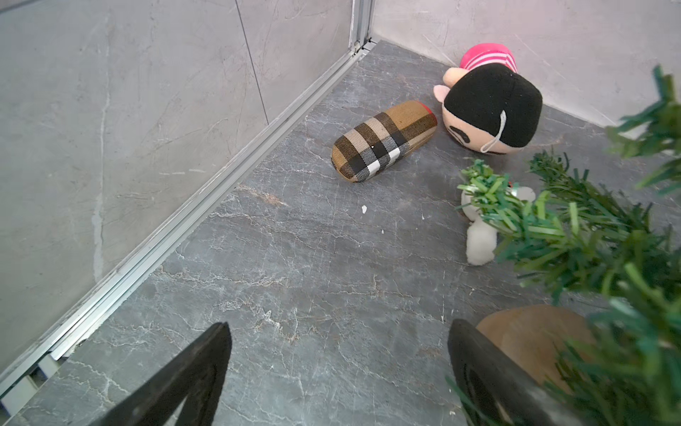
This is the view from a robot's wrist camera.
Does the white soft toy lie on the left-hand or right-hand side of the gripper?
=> Looks like right.
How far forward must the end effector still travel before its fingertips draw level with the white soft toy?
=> Approximately 14.8 cm.
